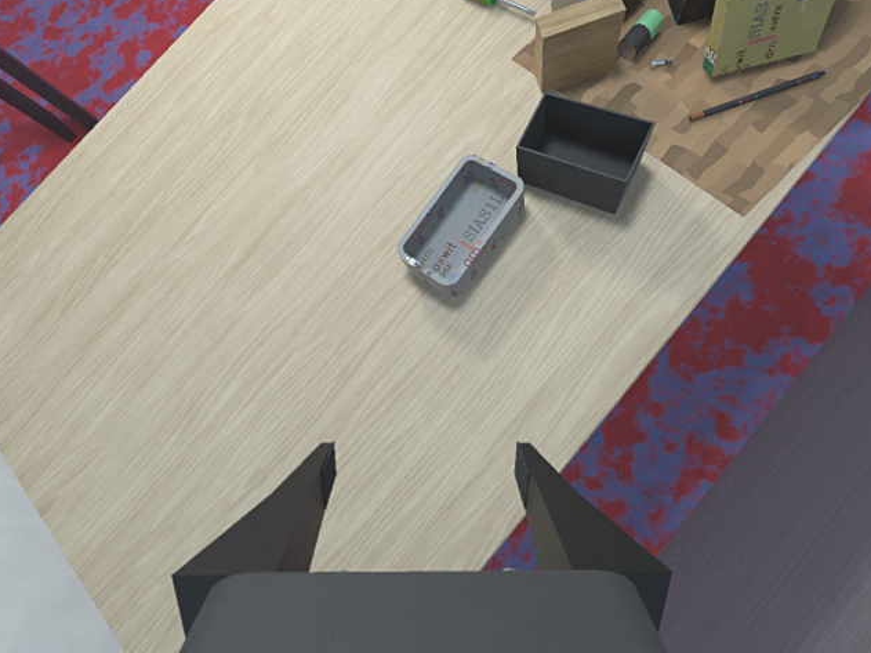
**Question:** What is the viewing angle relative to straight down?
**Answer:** roughly 18°

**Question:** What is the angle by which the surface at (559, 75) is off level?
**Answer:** roughly 90°

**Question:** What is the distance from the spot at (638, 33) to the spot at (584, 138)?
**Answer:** roughly 0.137m

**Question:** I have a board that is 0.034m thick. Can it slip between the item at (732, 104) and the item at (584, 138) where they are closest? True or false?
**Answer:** true

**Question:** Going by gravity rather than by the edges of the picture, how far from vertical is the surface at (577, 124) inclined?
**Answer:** roughly 0°

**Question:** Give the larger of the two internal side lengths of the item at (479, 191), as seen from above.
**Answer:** roughly 0.129m

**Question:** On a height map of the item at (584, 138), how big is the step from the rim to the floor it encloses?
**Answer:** roughly 0.063m

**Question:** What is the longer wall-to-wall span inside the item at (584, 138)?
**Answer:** roughly 0.111m

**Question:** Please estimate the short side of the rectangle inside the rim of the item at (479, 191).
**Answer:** roughly 0.068m

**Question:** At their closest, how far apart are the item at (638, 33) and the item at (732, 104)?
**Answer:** roughly 0.097m

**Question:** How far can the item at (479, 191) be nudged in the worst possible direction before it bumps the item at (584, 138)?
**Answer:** roughly 0.016m

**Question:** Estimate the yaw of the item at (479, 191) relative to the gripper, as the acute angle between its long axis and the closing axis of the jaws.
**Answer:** roughly 53°

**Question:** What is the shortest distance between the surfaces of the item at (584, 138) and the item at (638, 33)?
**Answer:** roughly 0.118m

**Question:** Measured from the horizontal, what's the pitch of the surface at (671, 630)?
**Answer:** roughly 90°

